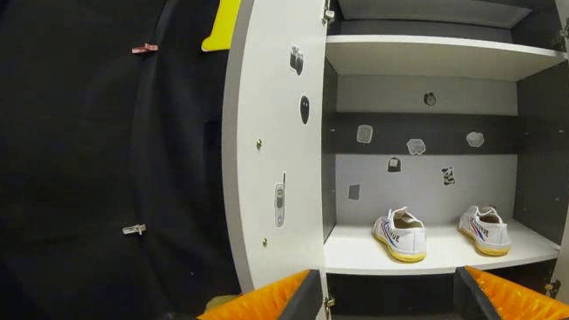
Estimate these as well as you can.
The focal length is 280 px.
Prompt: Out of point (230, 7) and the shoe cabinet @ (437, 56), which is closer in?
Response: The shoe cabinet @ (437, 56)

Prompt: Out of point (494, 47) and point (330, 107), which is closer in?
Response: Point (494, 47)

Prompt: Out of the back wall @ (428, 183) and point (181, 24), which is closer in?
Response: The back wall @ (428, 183)

Prompt: Out of point (234, 286) and point (449, 239), which is closer in?
Response: Point (449, 239)

Prompt: distance from camera to point (171, 136)?
Response: About 39.1 in

Prompt: The back wall @ (428, 183) to point (234, 286), how far?
Response: About 34.2 in

Prompt: how far away is point (171, 136) from the shoe cabinet @ (437, 56)
Response: About 36.1 in

